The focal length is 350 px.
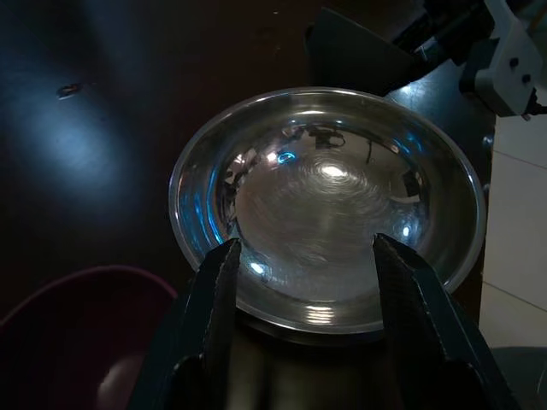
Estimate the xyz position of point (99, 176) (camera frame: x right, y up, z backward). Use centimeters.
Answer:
(-13.7, 2.2, -26.6)

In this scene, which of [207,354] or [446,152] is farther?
[446,152]

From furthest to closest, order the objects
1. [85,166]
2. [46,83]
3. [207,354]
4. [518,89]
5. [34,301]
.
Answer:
[46,83] → [85,166] → [518,89] → [34,301] → [207,354]

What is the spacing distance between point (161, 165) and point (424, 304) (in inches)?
9.56

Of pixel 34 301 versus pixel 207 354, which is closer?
pixel 207 354

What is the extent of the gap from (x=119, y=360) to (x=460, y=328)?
6.96 inches

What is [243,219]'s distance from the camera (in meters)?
0.229

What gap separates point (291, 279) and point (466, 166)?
12.9 cm

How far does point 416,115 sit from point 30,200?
11.19 inches

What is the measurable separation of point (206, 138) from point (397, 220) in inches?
5.45

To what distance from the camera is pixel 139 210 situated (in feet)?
0.812

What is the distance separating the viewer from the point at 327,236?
225 mm

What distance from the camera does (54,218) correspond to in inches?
9.50

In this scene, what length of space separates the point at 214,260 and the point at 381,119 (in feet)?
0.651

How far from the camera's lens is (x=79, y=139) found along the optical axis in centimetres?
29.2

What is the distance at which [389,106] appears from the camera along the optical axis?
24.3cm

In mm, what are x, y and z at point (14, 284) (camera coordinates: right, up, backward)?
(-160, -48, -209)

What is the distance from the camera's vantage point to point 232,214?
0.229m

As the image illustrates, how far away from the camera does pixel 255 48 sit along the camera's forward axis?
0.378 m

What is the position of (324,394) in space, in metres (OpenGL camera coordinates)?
(0.025, -0.098, -0.178)

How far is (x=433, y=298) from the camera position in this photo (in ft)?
0.245

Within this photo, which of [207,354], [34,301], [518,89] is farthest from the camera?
[518,89]

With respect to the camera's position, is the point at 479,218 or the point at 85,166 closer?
the point at 479,218
